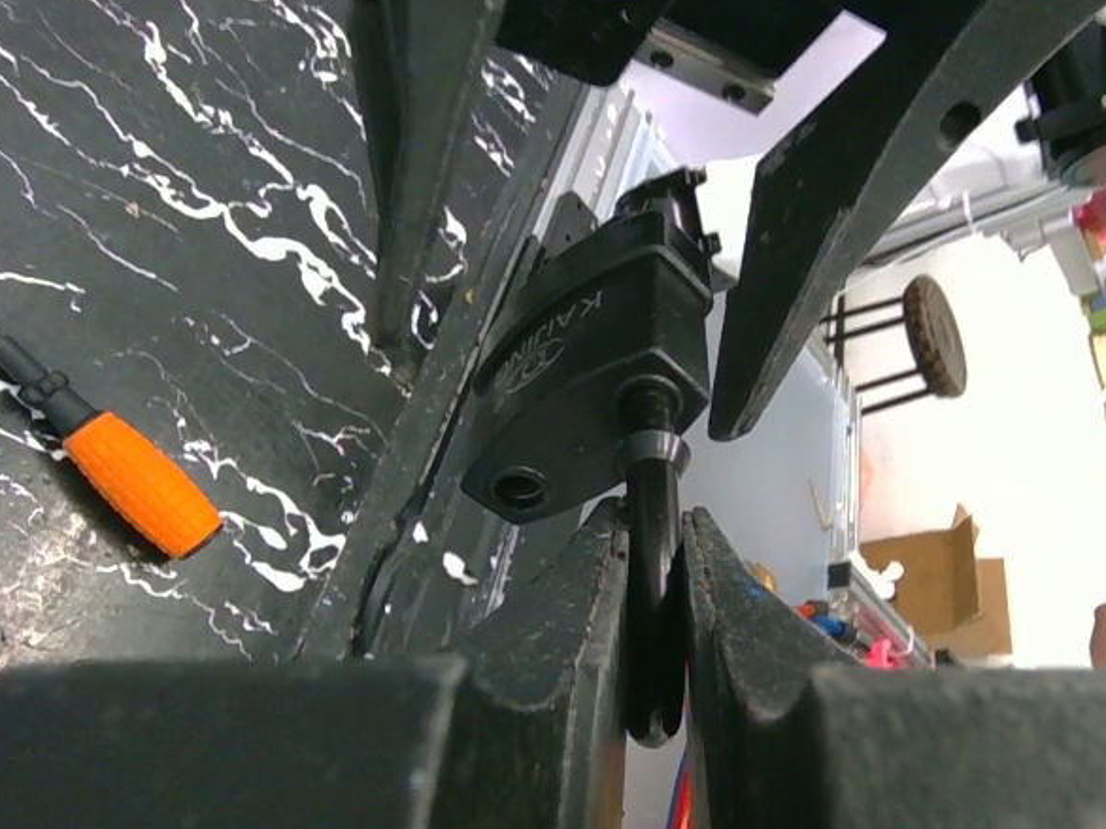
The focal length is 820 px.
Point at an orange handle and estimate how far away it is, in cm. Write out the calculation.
Location: (151, 493)
Edges: (83, 425), (203, 545)
Apparent size = √((203 - 83)² + (545 - 425)²) = 170 px
Real size ≈ 6.3 cm
Distance = focal length × real size / apparent size = 820 × 6.3 / 170 = 30.4 cm
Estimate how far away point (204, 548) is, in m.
0.35
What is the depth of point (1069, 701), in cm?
3.3
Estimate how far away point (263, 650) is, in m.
0.36
